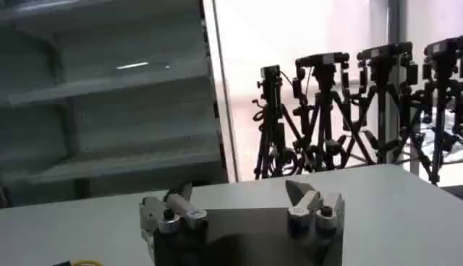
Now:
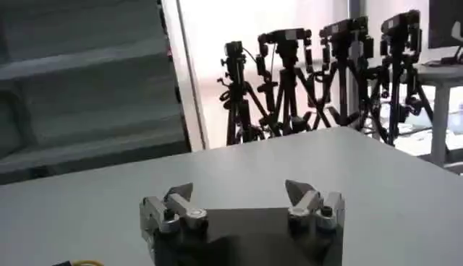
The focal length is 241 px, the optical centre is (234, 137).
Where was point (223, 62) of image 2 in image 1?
[260, 84]
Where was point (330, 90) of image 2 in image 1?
[367, 114]
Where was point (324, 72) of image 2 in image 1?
[361, 95]
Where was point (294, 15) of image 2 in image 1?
[330, 37]
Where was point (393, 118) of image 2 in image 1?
[438, 146]
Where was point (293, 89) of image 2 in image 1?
[329, 113]
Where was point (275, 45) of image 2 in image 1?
[311, 68]
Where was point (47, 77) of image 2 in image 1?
[94, 93]
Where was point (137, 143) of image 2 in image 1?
[174, 161]
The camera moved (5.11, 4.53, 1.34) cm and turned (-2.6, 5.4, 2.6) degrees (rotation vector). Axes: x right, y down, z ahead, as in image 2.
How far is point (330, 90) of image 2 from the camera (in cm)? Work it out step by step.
Match in image 1: (367, 114)
Lens distortion: small
Without the rotation = (367, 114) rotated by (2.6, -5.4, -2.6) degrees = (338, 99)
Disparity in y = 99 - 90 = 9 px, too small to triangulate
Estimated depth ≈ 132.7 cm
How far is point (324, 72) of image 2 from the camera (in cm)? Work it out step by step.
Match in image 1: (361, 95)
Lens distortion: small
Without the rotation = (361, 95) rotated by (2.6, -5.4, -2.6) degrees = (332, 81)
Disparity in y = 81 - 72 = 9 px, too small to triangulate
Estimated depth ≈ 129.4 cm
